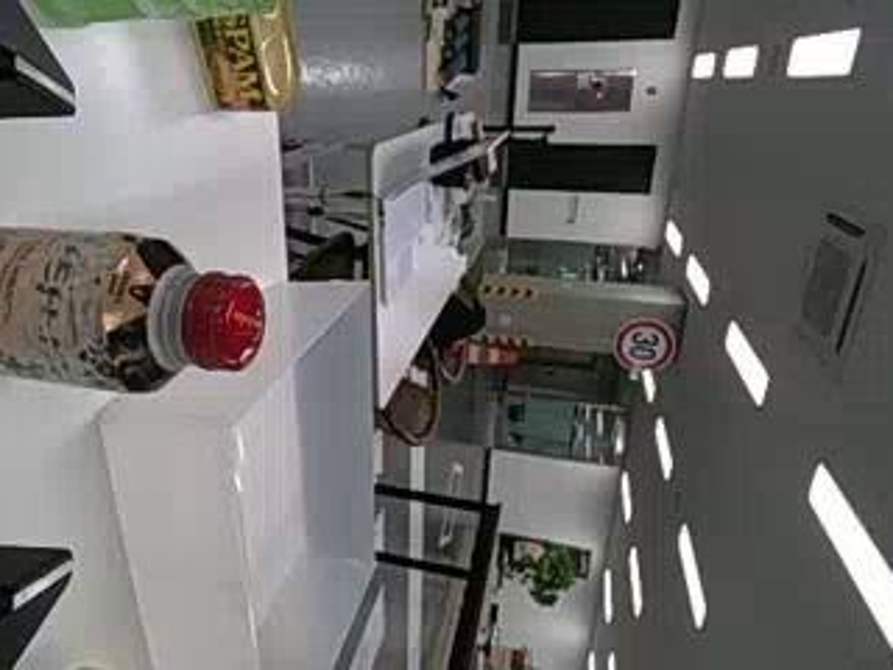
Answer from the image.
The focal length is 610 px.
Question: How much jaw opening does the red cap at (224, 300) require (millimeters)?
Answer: 30 mm

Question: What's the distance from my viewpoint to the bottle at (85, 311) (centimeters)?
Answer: 21.7 cm

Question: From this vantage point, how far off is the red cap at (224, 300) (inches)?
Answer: 8.7 in

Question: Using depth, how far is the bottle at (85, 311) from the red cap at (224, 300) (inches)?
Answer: 2.0 in

